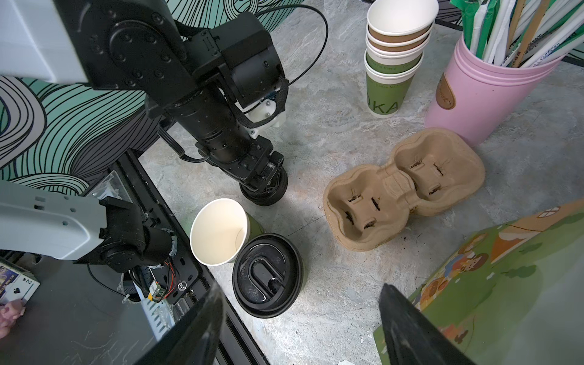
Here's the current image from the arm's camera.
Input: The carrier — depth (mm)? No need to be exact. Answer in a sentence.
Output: The z-distance from the camera to the carrier is 280 millimeters.
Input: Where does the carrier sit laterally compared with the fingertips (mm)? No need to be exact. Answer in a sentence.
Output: I need to move sideways to line up with the carrier, and the move is 141 millimeters to the right.
